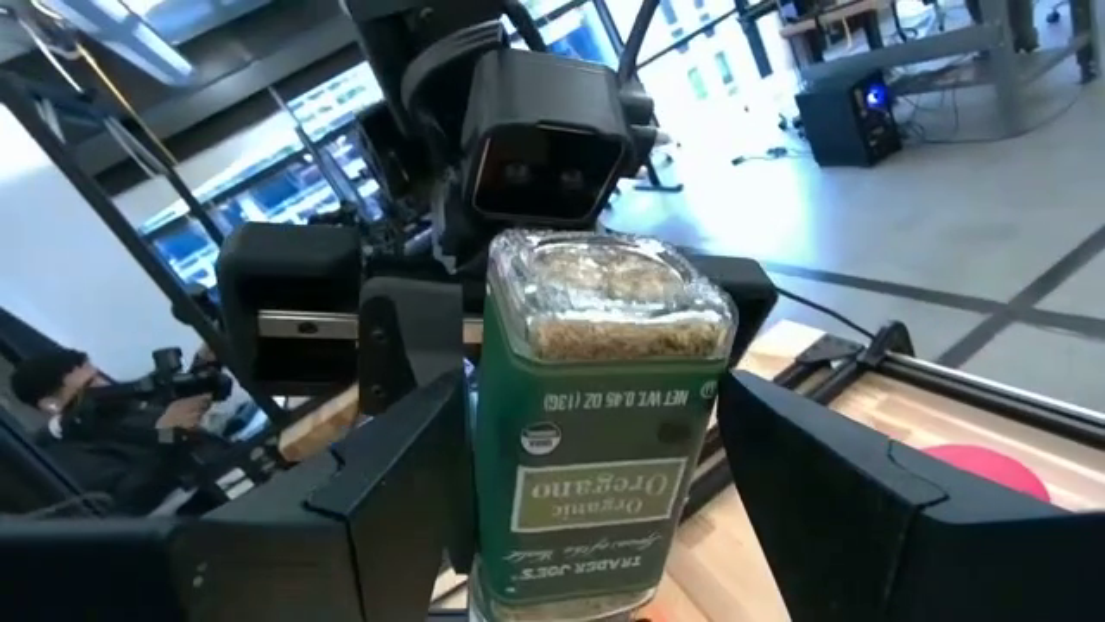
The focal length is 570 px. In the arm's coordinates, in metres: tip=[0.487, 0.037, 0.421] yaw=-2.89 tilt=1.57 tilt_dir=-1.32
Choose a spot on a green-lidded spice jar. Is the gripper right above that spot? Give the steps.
Green-lidded spice jar: at (608, 322)
Spot straight below the gripper: (605, 403)
Error right in the picture ≈ 0.010 m
Error up in the picture ≈ -0.010 m (measured parallel to the ground, though from here the point appears above the landing spot)
Picture right, in the arm's axes = (cos(yaw), sin(yaw)) = (cos(-2.89), sin(-2.89)) = (-0.969, -0.249)
Picture up, in the arm's axes = (-sin(yaw), cos(yaw)) = (0.249, -0.969)
Move = error right * picture right + error up * picture up = 0.010 * (-0.969, -0.249) + (-0.010) * (0.249, -0.969) = (-0.012, 0.007) m
Goal = tip + move = (0.487, 0.037) + (-0.012, 0.007) = (0.475, 0.044) m
Distance to move = sqrt((-0.012)^2 + 0.007^2) = 0.014 m
Lined up (within 0.02 m)? 0.014 < 0.02, so yes
